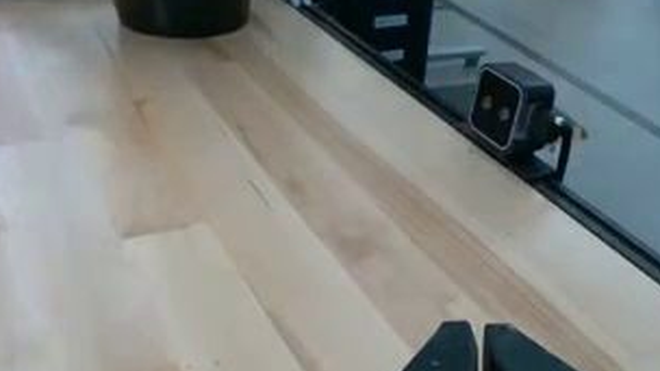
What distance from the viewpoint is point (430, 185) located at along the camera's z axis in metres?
0.41

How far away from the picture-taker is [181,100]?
0.49 m

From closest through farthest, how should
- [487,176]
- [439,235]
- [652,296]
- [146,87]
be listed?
[652,296]
[439,235]
[487,176]
[146,87]

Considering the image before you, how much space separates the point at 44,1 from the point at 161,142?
0.965ft

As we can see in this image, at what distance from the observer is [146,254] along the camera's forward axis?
34.7 centimetres

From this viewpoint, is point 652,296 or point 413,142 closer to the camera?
point 652,296

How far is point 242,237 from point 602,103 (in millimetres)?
2318

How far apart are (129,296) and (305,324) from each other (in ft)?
0.26

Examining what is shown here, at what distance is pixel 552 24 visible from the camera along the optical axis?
3096 mm

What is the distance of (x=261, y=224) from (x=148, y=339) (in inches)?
3.66

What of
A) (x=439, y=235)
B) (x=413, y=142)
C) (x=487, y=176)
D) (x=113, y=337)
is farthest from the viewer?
(x=413, y=142)

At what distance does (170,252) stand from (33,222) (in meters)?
0.07

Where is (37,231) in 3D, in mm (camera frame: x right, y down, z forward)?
(-141, 23, 361)

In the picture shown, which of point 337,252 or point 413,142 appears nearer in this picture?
point 337,252

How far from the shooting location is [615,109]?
93.50 inches

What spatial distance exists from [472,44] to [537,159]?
100.06 inches

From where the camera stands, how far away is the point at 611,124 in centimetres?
228.1

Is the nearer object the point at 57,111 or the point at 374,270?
the point at 374,270

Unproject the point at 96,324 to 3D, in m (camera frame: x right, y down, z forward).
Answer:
(-0.097, 0.059, 0.306)

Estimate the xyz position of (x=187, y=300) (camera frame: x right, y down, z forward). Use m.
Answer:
(-0.062, 0.052, 0.320)

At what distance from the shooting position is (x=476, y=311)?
316 millimetres

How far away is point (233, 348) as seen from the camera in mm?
296

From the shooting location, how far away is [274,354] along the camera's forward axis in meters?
0.29
